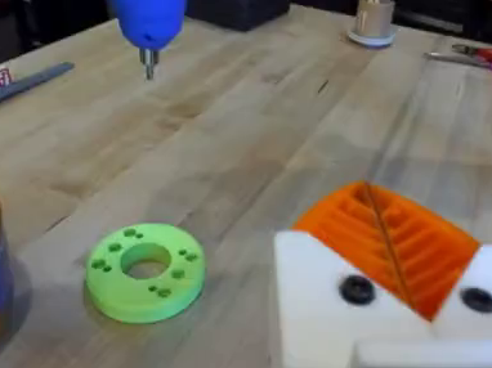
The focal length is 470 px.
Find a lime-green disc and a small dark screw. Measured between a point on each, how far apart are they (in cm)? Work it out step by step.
Lime-green disc: at (137, 300), depth ≈ 32.8 cm
Small dark screw: at (354, 287), depth ≈ 11.2 cm
Offset in the image plane ≈ 12.1 cm
Depth offset = 32.8 - 11.2 = 21.6 cm
Straight-line distance = √(offset in the image plane² + depth offset²) = √(12.1² + 21.6²) = 24.8 cm
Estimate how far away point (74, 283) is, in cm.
36.0
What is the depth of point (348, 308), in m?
0.107
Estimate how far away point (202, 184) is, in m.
0.469
